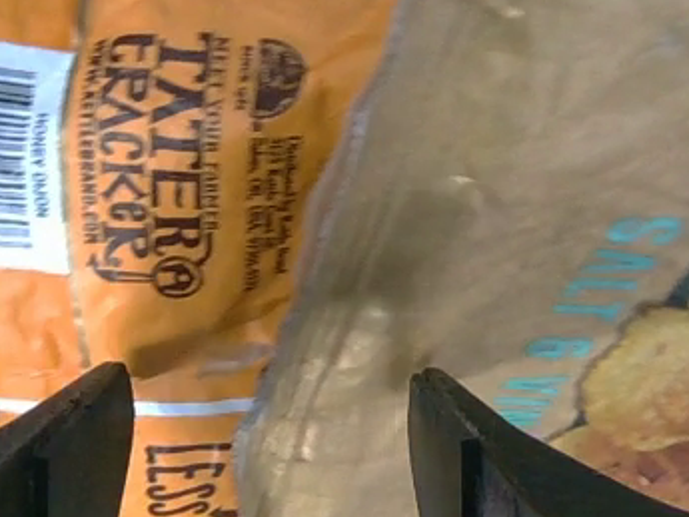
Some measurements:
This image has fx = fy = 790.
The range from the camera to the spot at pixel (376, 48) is 4.9 inches.
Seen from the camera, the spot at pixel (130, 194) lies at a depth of 5.1 inches.
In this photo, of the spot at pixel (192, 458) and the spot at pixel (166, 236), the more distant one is the spot at pixel (192, 458).
